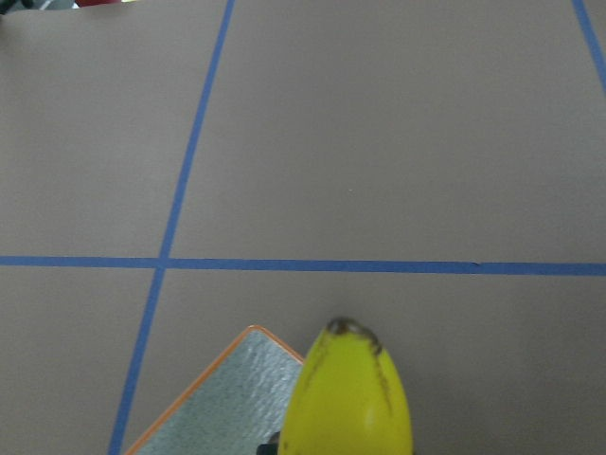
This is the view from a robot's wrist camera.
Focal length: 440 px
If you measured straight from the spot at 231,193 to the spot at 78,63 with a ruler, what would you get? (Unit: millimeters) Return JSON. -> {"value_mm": 323}
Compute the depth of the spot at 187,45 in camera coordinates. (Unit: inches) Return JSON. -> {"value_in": 21.5}
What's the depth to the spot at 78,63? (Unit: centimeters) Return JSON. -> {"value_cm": 57.0}
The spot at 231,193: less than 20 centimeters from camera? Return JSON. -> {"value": false}
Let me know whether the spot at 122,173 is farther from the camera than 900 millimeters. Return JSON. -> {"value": false}
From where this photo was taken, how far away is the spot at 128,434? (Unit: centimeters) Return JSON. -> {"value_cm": 33.1}
